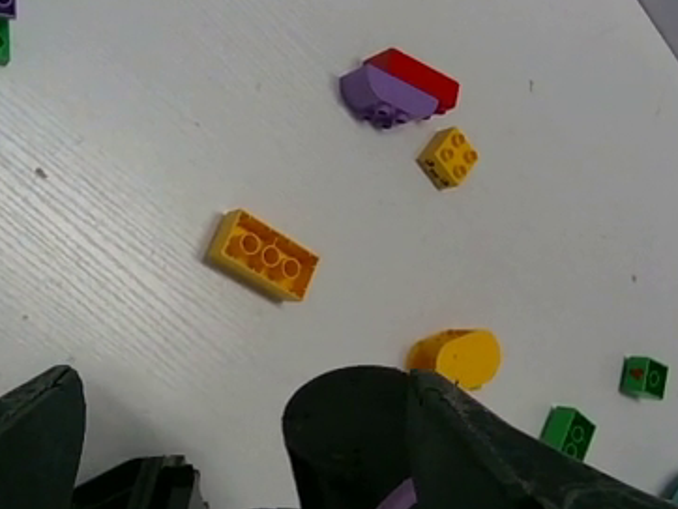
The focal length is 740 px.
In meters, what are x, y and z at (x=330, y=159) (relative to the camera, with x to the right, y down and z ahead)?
(-0.007, -0.064, 0.509)

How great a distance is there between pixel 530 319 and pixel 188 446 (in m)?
0.312

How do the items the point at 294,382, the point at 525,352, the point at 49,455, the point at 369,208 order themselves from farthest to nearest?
the point at 525,352 > the point at 369,208 > the point at 294,382 > the point at 49,455

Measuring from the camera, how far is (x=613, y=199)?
685mm

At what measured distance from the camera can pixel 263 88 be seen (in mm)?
482

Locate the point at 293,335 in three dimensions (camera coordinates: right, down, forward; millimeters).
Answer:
(-31, 54, 482)

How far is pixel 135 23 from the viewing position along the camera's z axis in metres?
0.434

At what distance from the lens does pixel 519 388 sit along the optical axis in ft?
1.972

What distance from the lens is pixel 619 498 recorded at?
83 mm

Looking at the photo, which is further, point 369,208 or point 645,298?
point 645,298

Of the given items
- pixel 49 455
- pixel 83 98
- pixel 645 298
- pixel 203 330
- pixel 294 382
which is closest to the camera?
pixel 49 455

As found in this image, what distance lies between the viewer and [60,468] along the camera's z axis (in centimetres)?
12.7

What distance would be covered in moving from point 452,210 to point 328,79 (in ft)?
0.456

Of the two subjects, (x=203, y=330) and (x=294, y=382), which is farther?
(x=294, y=382)

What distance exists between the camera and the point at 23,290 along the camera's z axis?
0.385m

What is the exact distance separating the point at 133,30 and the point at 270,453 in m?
0.274

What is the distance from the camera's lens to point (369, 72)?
49.5 cm

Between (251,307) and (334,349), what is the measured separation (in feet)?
0.227

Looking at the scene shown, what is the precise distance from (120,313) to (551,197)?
384 millimetres

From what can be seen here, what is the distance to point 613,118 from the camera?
691 mm

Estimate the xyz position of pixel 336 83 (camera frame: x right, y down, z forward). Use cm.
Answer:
(-0.3, -11.7, 51.6)

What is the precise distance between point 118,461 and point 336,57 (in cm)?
30.4

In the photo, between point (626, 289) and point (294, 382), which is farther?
point (626, 289)
